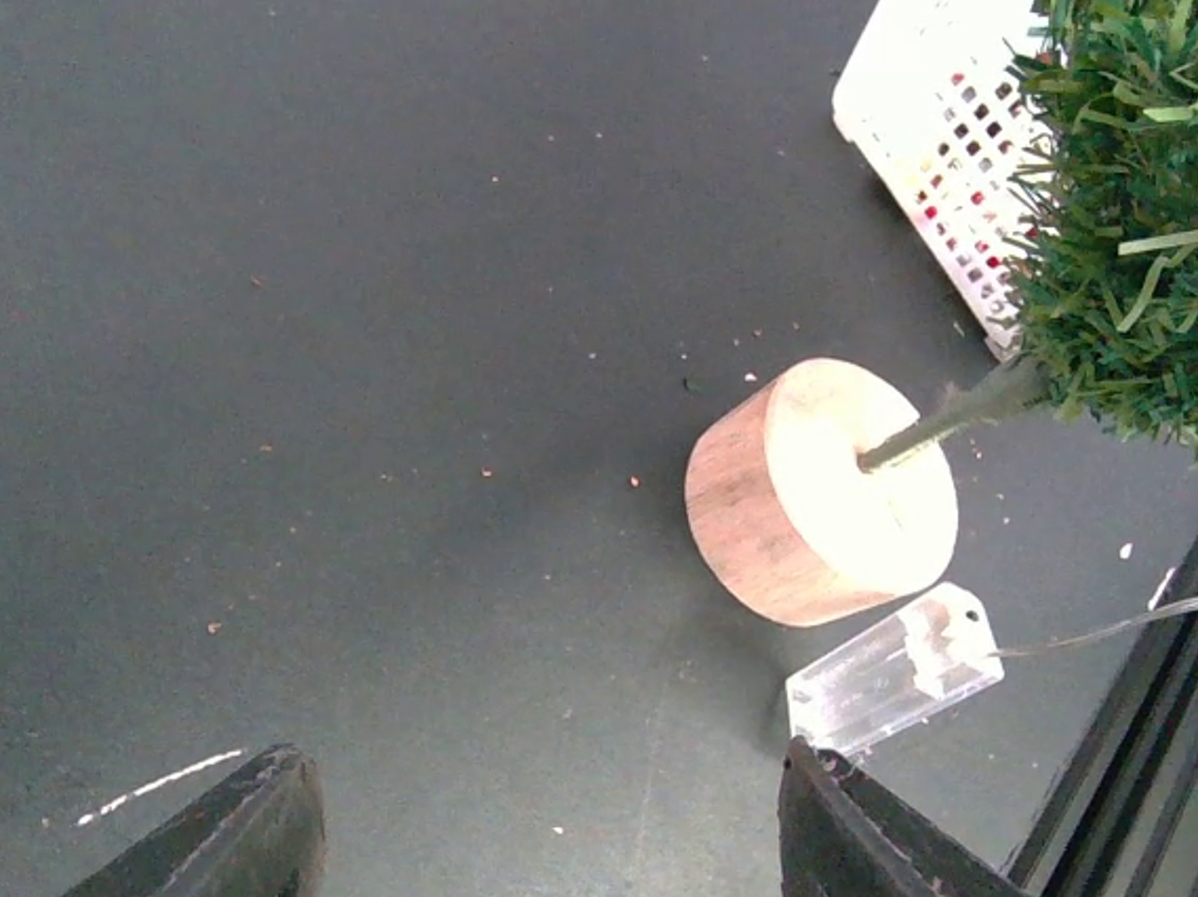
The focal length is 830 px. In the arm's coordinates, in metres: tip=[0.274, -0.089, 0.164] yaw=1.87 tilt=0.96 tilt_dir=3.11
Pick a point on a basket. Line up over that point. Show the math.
Basket: pixel (931, 106)
Going straight down, the gripper lands at: (317, 850)
Error right in the image ≈ 0.248 m
Error up in the image ≈ 0.353 m
Image right, in the arm's axes = (cos(yaw), sin(yaw)) = (cos(1.87), sin(1.87)) = (-0.295, 0.956)
Image up, in the arm's axes = (-sin(yaw), cos(yaw)) = (-0.956, -0.295)
Move = error right · image right + error up · image up = 0.248 · (-0.295, 0.956) + 0.353 · (-0.956, -0.295) = (-0.411, 0.133) m
Goal = tip + move = (0.274, -0.089) + (-0.411, 0.133) = (-0.137, 0.044) m
Distance to move = √((-0.411)² + 0.133²) = 0.432 m
Lined up before the move (within 0.02 m)? 0.432 ≥ 0.02, so no
